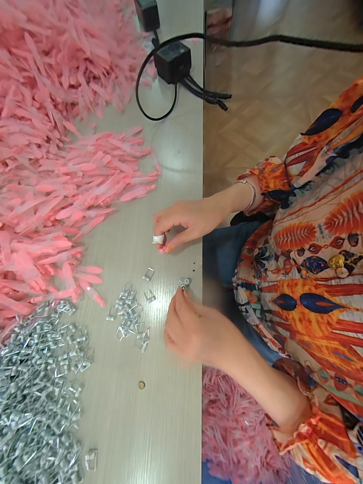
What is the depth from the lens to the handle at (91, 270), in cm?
30.5
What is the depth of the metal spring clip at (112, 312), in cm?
28.2
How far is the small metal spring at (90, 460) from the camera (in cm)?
22.5
